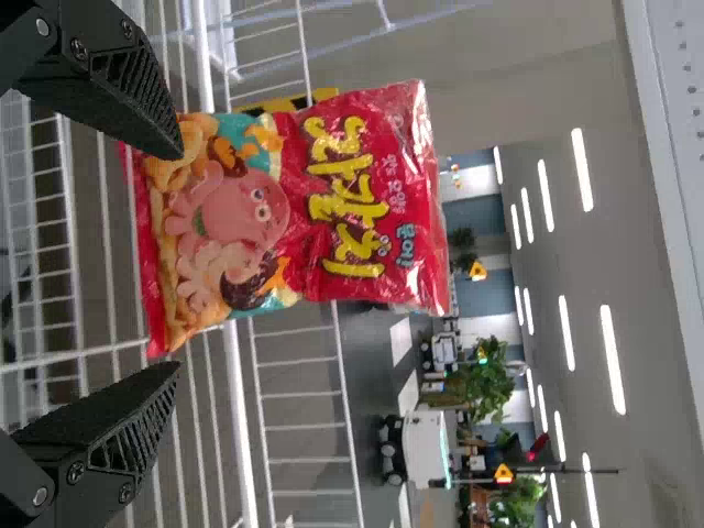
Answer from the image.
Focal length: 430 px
Say the depth of the bag at (276, 210). [cm] Number only.
27.4

i need the depth for the spot at (696, 378)
[cm] Number only.
28.8

How far is the spot at (364, 52) from where the picture was taken, in cm? Number only.
142.6

Along the viewing direction, how far away is the spot at (691, 342), in cm? Number only.
29.0

What is the depth separation between the spot at (408, 283) and the spot at (367, 459), the farther of the two, in cm? Number only.
392.5

